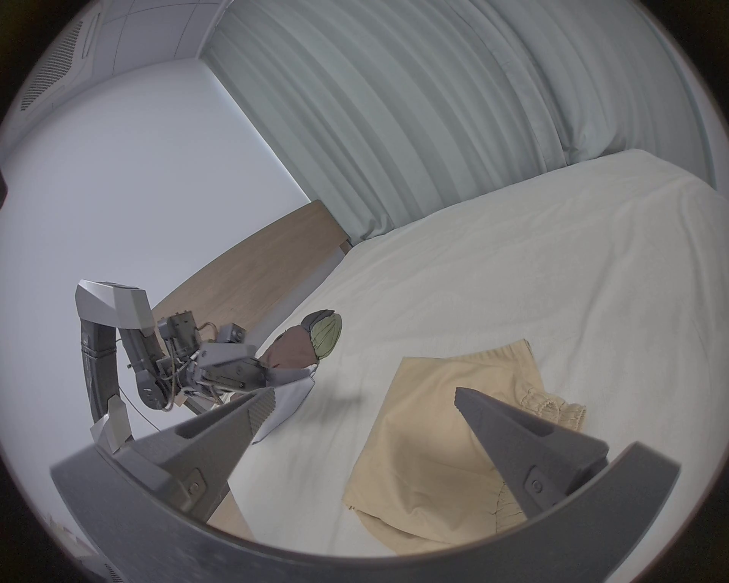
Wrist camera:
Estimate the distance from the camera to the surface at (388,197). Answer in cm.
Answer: Looks like 121.0 cm.
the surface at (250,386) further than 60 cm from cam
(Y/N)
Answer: N
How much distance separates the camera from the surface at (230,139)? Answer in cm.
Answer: It's roughly 101.9 cm from the lens.
